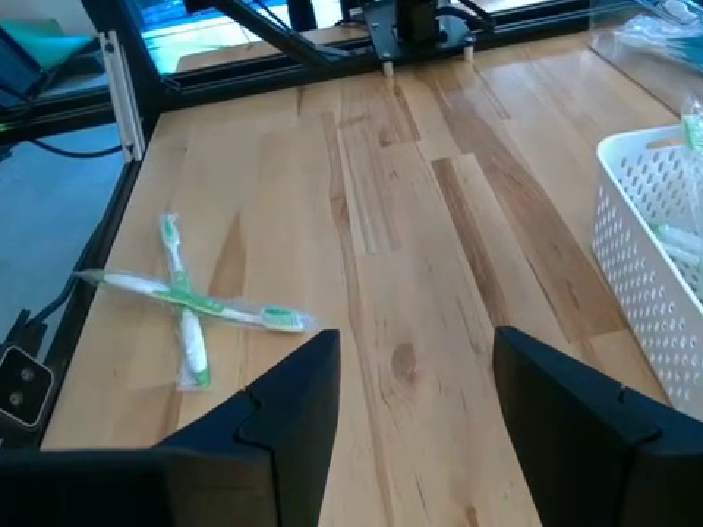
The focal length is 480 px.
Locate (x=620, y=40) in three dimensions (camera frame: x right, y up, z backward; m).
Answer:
(0.318, 0.265, -0.540)

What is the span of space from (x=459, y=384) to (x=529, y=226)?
0.157m

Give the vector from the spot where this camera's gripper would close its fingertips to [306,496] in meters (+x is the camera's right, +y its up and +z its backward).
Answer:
(-0.024, -0.018, 0.034)

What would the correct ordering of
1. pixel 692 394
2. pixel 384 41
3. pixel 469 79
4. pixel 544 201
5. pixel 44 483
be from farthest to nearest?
1. pixel 384 41
2. pixel 469 79
3. pixel 544 201
4. pixel 692 394
5. pixel 44 483

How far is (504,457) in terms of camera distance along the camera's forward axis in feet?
0.867

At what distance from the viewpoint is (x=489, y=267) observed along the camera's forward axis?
0.361 m

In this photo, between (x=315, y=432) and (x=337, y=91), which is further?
(x=337, y=91)

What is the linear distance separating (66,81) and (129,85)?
267.2 centimetres

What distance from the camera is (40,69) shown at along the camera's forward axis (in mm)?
2810

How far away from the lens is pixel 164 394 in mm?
333

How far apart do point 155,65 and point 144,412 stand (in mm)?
456

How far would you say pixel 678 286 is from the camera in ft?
0.737

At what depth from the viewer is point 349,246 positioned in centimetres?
40.2

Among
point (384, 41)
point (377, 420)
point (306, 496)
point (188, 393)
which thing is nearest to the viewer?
point (306, 496)

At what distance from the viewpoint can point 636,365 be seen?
0.940ft

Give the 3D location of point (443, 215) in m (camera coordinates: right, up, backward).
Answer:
(0.080, 0.041, -0.409)

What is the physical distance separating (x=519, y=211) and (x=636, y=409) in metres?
0.355

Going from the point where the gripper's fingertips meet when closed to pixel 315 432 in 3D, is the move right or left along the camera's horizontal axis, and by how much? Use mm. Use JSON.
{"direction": "left", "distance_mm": 23}

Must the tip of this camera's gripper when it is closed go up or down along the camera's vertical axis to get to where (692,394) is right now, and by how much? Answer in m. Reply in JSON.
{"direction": "down", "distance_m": 0.050}

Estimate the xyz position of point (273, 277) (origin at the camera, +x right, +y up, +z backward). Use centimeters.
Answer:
(-6.3, -1.1, -39.3)

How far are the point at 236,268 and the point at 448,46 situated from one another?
399 millimetres

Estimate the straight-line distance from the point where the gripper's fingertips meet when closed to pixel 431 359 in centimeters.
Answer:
21.6

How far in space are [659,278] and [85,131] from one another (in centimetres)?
67.1

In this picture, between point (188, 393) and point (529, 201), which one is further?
point (529, 201)

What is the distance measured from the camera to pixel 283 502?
0.206ft

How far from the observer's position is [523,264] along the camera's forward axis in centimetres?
35.7

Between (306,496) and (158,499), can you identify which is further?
(306,496)
